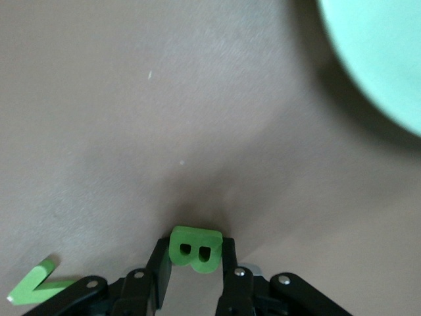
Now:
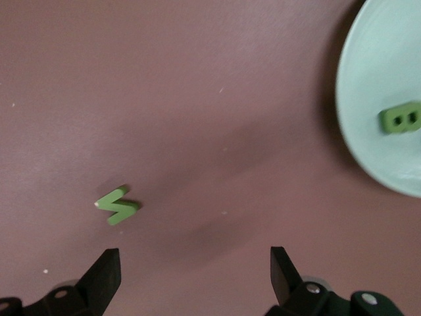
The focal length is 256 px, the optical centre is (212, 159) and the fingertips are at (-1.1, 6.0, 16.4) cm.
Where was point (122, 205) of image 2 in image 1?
[49, 290]
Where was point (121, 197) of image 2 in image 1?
[46, 276]
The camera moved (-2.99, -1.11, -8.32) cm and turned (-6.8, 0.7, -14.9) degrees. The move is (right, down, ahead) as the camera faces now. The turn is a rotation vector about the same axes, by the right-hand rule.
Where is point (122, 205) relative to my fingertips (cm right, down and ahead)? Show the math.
In image 1: (49, 290)
Lens distortion: small
Corrected for the turn = (49, 290) rotated by (6.8, -0.7, 14.9) degrees = (28, 211)
Shift in x = 28 − 122 = -94 px
Pixels from centre = 28 − 212 = -184 px
Depth = (focal length × move right − pixels from centre × move ahead) / shift = (256 × (-2.99) − (-184) × (-8.32)) / (-94) = (-765.44 − 1530.88) / (-94) = -2296.32 / (-94) = 24.4 cm
Right of the camera = (x − centre x) × depth / focal length = (122 − 212) × 24.4 / 256 = -8.6 cm
Down from the camera = (y − centre y) × depth / focal length = (205 − 159) × 24.4 / 256 = 4.4 cm
Offset = (right, down, depth) − fingertips = (-8.6, 4.4, 24.4) − (-1.1, 6.0, 16.4) = (-7.5, -1.6, 8.0) cm
Would the fingertips close on that exact spot? no
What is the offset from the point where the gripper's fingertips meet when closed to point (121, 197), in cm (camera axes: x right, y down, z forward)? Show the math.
In image 1: (46, 276)
Lens distortion: small
Corrected for the turn = (46, 276) rotated by (6.8, -0.7, 14.9) degrees = (27, 197)
Shift in x = 27 − 121 = -94 px
Pixels from centre = 27 − 212 = -185 px
Depth = (focal length × move right − pixels from centre × move ahead) / shift = (256 × (-2.99) − (-185) × (-8.32)) / (-94) = (-765.44 − 1539.2) / (-94) = -2304.64 / (-94) = 24.5 cm
Right of the camera = (x − centre x) × depth / focal length = (121 − 212) × 24.5 / 256 = -8.7 cm
Down from the camera = (y − centre y) × depth / focal length = (197 − 159) × 24.5 / 256 = 3.6 cm
Offset = (right, down, depth) − fingertips = (-8.7, 3.6, 24.5) − (-1.1, 6.0, 16.4) = (-7.6, -2.4, 8.1) cm
Would the fingertips close on that exact spot? no
